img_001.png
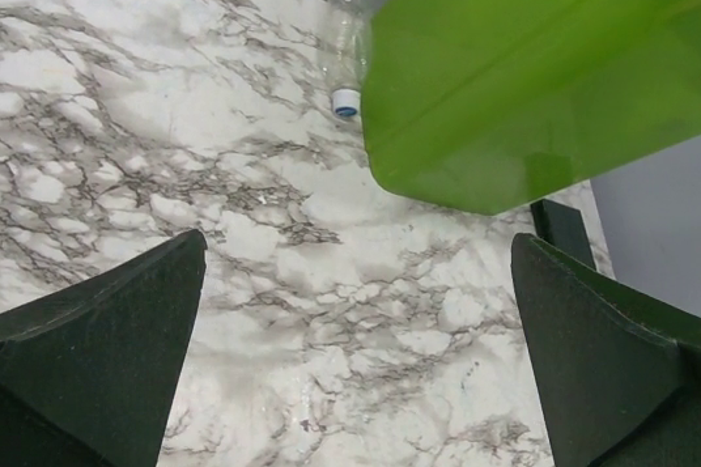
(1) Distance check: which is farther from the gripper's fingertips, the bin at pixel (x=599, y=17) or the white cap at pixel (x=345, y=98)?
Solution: white cap
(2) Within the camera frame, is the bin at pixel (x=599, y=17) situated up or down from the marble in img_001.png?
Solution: up
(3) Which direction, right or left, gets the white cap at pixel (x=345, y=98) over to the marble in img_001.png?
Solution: left
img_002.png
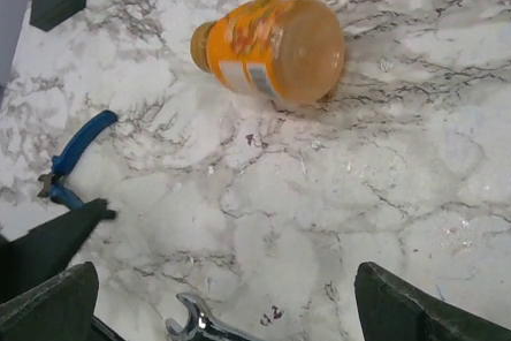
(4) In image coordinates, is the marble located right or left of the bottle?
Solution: right
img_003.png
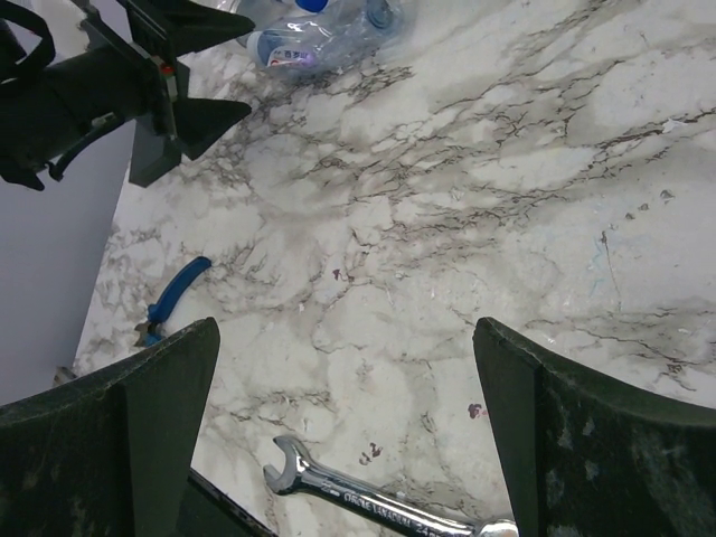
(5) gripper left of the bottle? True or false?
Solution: false
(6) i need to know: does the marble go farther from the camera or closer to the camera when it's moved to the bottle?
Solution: farther
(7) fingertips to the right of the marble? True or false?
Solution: false
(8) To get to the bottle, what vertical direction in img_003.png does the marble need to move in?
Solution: up
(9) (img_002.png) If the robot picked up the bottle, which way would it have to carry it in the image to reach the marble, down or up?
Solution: down
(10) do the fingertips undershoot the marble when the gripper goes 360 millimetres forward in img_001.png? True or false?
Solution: false
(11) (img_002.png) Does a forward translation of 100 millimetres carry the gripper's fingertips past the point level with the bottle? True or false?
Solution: false
